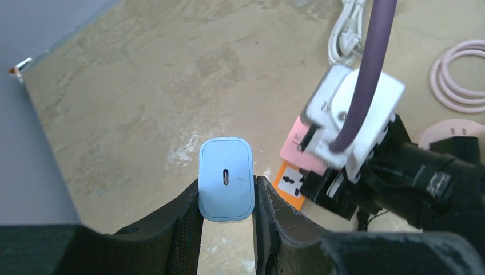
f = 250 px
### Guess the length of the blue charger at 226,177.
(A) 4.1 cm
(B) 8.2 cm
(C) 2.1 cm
(A) 4.1 cm

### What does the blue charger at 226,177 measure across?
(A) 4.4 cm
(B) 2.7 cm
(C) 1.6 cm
(B) 2.7 cm

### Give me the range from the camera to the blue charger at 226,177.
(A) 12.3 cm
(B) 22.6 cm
(A) 12.3 cm

